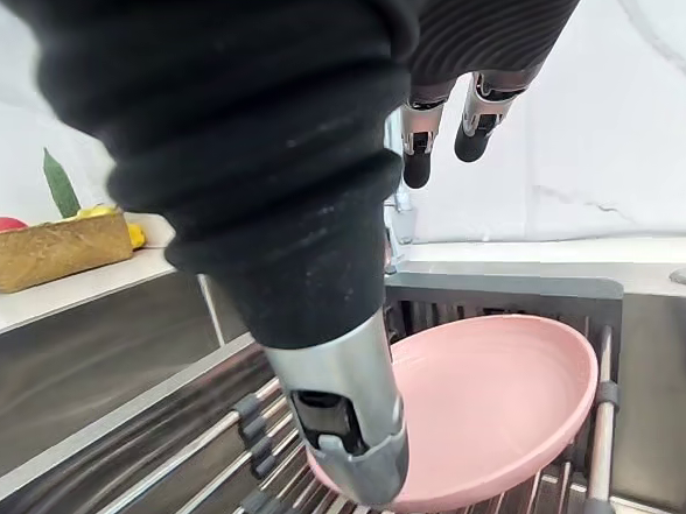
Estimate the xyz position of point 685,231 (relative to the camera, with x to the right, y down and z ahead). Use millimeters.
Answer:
(339, -25, 347)

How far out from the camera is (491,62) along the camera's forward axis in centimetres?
8.2

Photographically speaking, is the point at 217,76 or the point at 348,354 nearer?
the point at 217,76

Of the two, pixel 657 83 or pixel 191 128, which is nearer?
pixel 191 128

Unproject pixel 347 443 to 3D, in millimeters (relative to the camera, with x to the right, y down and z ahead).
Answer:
(1, 38, 70)

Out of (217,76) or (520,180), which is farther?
(520,180)

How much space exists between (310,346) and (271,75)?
0.135ft

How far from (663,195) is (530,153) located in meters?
0.133

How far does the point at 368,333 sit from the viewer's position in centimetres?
6.5

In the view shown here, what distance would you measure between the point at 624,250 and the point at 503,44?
0.364 m

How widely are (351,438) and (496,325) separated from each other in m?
0.251

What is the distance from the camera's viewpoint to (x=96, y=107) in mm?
45

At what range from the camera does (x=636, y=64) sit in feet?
1.131

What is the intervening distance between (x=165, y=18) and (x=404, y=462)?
90 millimetres

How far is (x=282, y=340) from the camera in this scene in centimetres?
6.0

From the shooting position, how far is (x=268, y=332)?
6.0 centimetres

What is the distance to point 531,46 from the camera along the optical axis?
77 mm

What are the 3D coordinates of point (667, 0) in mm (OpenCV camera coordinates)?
(298, -236, 323)

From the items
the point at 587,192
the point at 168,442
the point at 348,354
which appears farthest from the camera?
the point at 587,192

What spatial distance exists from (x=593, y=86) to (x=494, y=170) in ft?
0.395

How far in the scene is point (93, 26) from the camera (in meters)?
0.040

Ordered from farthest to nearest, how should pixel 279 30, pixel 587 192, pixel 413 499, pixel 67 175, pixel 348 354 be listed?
pixel 67 175 → pixel 587 192 → pixel 413 499 → pixel 348 354 → pixel 279 30

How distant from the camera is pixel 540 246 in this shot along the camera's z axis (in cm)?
40.3
